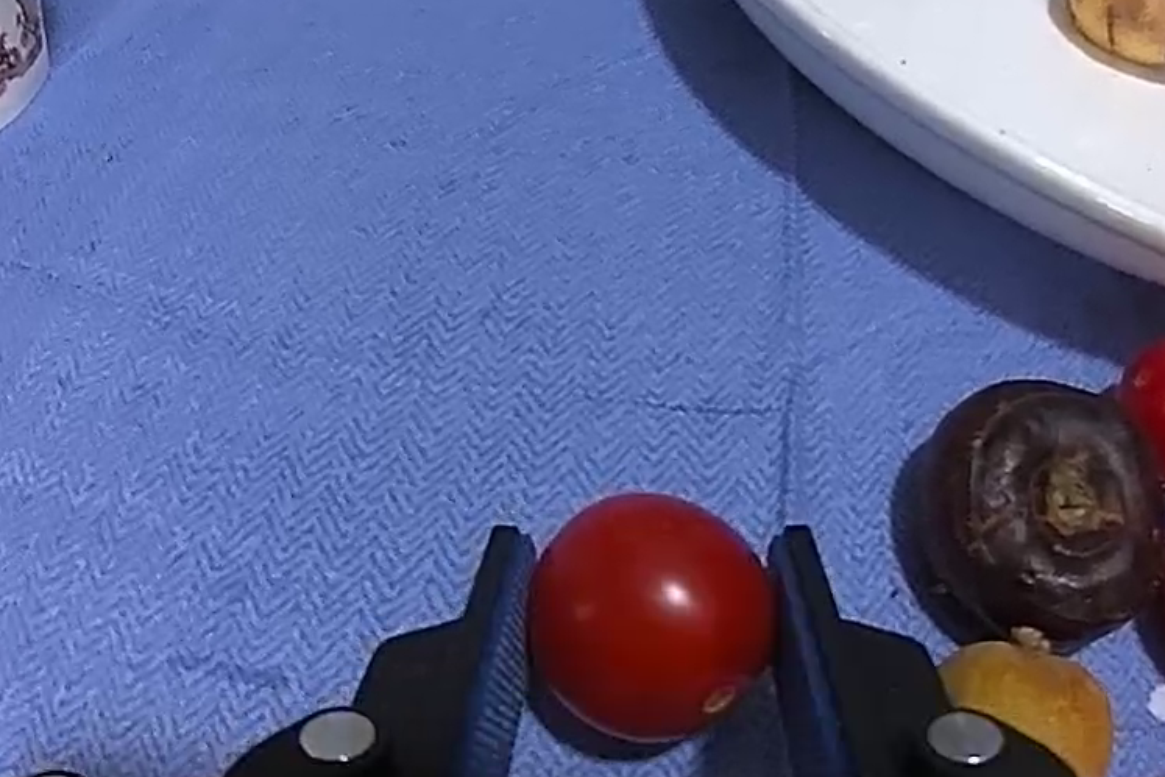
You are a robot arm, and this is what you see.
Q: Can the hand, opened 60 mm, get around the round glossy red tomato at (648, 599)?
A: yes
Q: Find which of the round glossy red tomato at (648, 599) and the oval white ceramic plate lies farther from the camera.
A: the oval white ceramic plate
